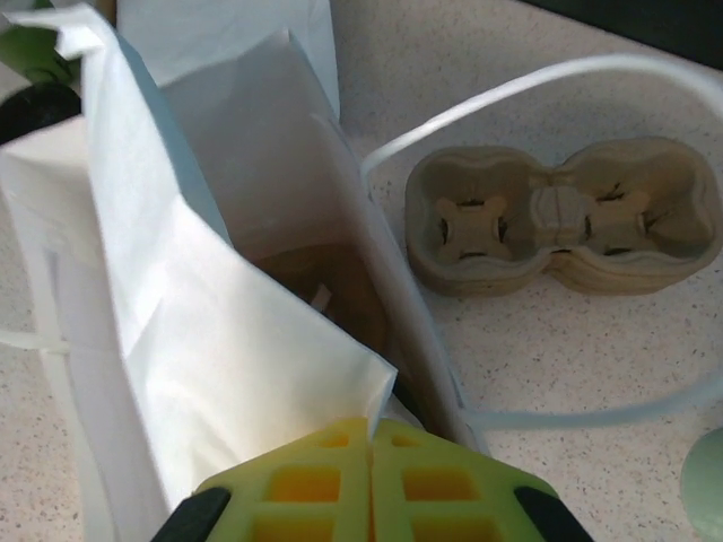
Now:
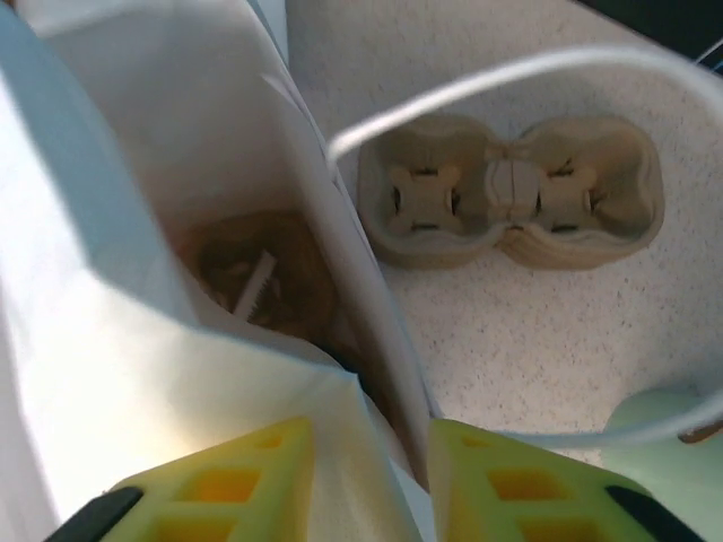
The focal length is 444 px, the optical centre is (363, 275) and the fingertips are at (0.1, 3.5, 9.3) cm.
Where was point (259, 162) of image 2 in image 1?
[312, 196]
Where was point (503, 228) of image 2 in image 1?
[550, 252]
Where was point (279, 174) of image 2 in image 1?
[330, 207]
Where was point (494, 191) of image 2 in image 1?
[539, 216]
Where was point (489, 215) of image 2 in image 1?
[536, 240]
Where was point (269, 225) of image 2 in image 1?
[324, 258]
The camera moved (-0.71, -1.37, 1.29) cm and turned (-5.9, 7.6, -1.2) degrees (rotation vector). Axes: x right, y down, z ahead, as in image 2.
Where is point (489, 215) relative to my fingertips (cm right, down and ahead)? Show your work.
In image 1: (536, 240)
Lens distortion: small
With the camera's turn undone = (536, 240) rotated by (5.9, -7.6, 1.2) degrees = (474, 199)
Shift in y = 199 - 215 = -16 px
Pixels from centre = 199 - 275 = -76 px
Depth = (focal length * move down - pixels from centre * move ahead) / shift = (444 * (-1.37) - (-76) * 1.29) / (-16) = (-608.28 - (-98.04)) / (-16) = -510.24 / (-16) = 31.9 cm
Right of the camera = (x - centre x) * depth / focal length = (489 - 363) * 31.9 / 444 = 9.1 cm
Down from the camera = (y - centre y) * depth / focal length = (215 - 275) * 31.9 / 444 = -4.3 cm
From the fingertips = (right, down, depth) - fingertips = (9.1, -4.3, 31.9) - (0.1, 3.5, 9.3) = (9.0, -7.8, 22.6) cm
Would closing now pinch that exact spot? no
